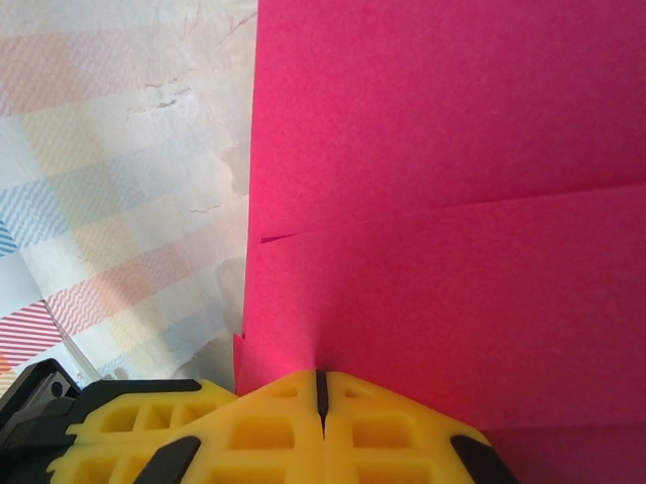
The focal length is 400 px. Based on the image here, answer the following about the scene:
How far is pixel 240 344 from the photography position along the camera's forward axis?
0.372 ft

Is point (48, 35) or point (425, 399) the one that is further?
point (48, 35)

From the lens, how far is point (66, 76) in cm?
12.8

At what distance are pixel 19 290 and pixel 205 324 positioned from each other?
0.584 m

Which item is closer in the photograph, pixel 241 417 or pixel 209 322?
pixel 241 417

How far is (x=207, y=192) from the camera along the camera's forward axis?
0.314 feet

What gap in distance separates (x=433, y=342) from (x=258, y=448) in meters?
0.037

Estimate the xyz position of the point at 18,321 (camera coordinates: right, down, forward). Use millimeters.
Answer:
(-437, 113, 573)

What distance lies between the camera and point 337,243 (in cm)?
6.7

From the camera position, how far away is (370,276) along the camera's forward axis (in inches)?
2.58

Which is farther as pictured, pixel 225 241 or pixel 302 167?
pixel 225 241

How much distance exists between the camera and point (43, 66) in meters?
0.139

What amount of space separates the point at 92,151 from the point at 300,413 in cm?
12.4

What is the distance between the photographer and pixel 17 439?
0.117 metres

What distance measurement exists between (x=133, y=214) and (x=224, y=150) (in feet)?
0.241

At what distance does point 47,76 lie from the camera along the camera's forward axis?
14.1cm

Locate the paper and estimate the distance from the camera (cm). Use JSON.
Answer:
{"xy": [444, 202], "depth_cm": 5.1}

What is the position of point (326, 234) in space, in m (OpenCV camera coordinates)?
(0.001, -0.002, 0.069)
